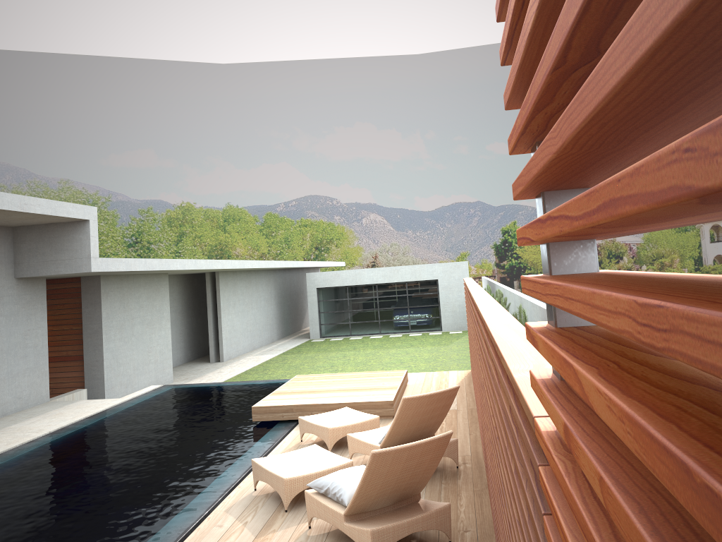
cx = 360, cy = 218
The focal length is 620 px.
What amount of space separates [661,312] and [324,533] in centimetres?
514

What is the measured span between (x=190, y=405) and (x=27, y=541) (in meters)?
5.30

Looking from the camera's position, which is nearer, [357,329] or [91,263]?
[91,263]

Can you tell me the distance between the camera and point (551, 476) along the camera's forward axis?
1.07m

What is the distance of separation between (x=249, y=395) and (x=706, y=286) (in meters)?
11.1

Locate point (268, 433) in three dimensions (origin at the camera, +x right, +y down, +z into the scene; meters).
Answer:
(-1.21, 2.81, 8.16)

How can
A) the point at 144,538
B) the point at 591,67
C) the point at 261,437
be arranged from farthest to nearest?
the point at 261,437 → the point at 144,538 → the point at 591,67

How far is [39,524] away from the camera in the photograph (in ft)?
18.2

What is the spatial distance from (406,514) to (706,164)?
4.76 meters

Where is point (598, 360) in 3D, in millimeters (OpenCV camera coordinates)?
(258, 155, 678)

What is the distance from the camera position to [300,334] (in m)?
28.4

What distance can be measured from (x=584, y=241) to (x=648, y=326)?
665mm

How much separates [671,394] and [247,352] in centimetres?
2329

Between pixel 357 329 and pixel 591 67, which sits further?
pixel 357 329

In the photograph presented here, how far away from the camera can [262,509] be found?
550 centimetres

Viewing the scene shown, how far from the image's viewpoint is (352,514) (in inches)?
179

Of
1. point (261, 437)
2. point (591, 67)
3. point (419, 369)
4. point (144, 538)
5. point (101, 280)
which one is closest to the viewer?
point (591, 67)

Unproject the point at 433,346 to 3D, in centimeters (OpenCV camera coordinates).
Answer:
(240, 425, 2067)

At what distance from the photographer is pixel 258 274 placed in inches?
980

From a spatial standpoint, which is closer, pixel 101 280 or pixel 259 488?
pixel 259 488

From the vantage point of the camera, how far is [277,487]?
5.51m

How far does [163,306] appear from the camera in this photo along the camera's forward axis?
16.7 meters

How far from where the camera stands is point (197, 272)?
67.4 ft
